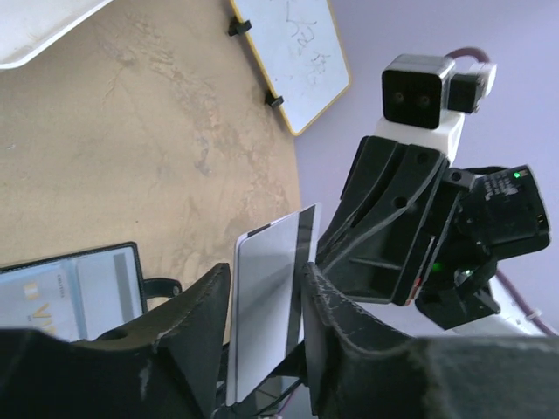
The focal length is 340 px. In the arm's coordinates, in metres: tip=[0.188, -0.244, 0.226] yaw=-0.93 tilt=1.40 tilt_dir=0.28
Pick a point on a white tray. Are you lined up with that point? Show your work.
White tray: pixel (31, 24)
Where the gripper would land if lowered straight down: (265, 269)
Offset right in the picture ≈ -0.029 m
Offset up in the picture ≈ 0.217 m
Picture right, in the arm's axes = (cos(yaw), sin(yaw)) = (cos(-0.93), sin(-0.93)) = (0.598, -0.802)
Picture up, in the arm's axes = (-sin(yaw), cos(yaw)) = (0.802, 0.598)
Move = offset right × picture right + offset up × picture up = -0.029 × (0.598, -0.802) + 0.217 × (0.802, 0.598) = (0.157, 0.153) m
Goal = tip + move = (0.188, -0.244) + (0.157, 0.153) = (0.345, -0.091) m
Distance to move = √(0.157² + 0.153²) = 0.219 m
Lined up (within 0.02 m)? 0.219 ≥ 0.02, so no
